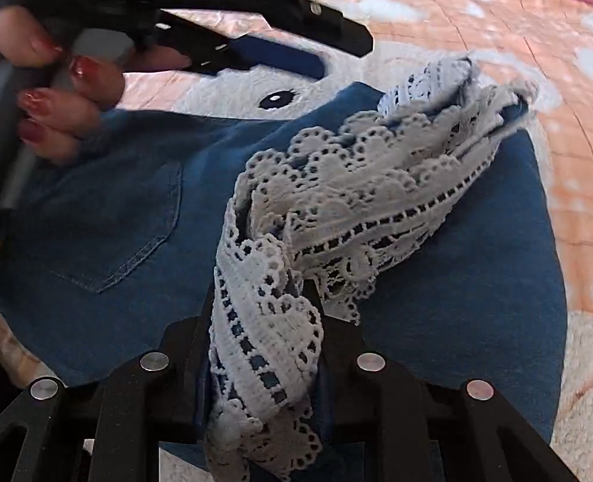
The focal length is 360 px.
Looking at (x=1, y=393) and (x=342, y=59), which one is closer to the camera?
(x=1, y=393)

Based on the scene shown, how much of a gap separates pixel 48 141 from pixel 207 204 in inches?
3.65

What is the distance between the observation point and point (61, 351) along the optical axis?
0.152m

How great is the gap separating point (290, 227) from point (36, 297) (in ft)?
0.524

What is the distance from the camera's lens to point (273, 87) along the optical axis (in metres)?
0.286

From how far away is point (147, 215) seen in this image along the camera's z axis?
0.190 metres

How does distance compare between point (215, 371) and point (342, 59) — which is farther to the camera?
point (342, 59)

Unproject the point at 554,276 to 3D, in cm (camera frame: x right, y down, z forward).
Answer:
(11.8, 1.9, 13.6)

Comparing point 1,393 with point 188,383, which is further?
point 1,393

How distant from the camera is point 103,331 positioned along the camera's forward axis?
0.156 metres

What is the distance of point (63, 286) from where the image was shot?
0.563 feet

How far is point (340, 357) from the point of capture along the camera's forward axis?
85mm

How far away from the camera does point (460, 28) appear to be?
31.7 centimetres

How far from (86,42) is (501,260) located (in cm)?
19.9

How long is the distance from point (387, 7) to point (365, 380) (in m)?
0.442

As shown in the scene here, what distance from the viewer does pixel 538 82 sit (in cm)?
24.4

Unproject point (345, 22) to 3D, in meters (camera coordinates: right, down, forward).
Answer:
(0.025, -0.099, 0.145)
